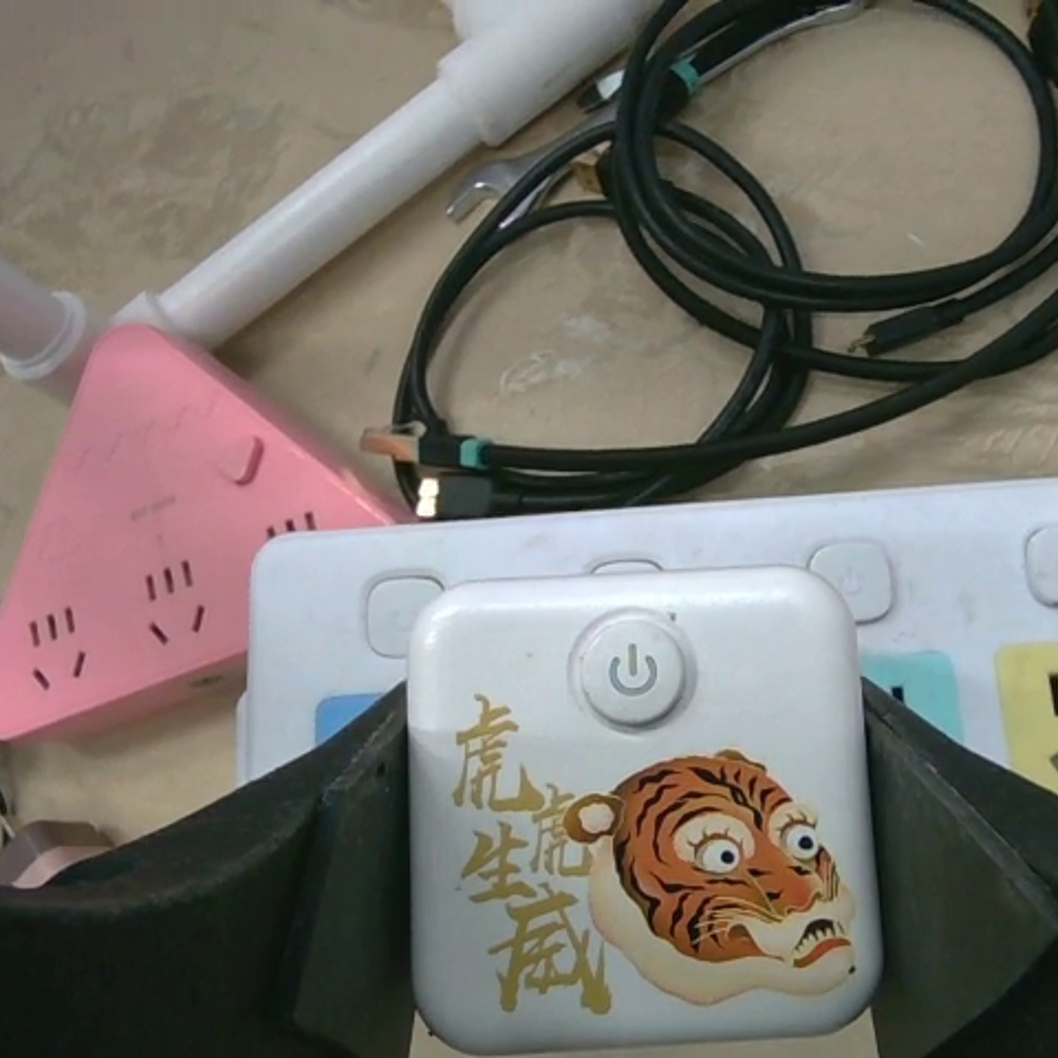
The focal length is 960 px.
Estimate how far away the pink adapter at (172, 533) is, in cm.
28.3
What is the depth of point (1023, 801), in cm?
9.6
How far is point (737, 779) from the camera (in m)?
0.11
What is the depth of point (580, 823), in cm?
11.0
